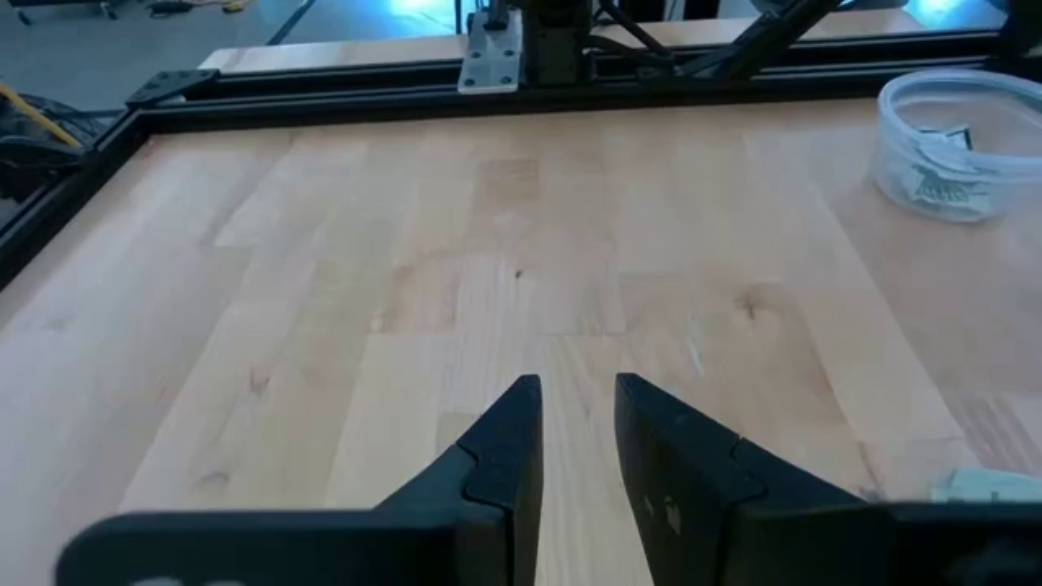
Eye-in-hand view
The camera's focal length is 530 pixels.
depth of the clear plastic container It's 28.9 centimeters away.
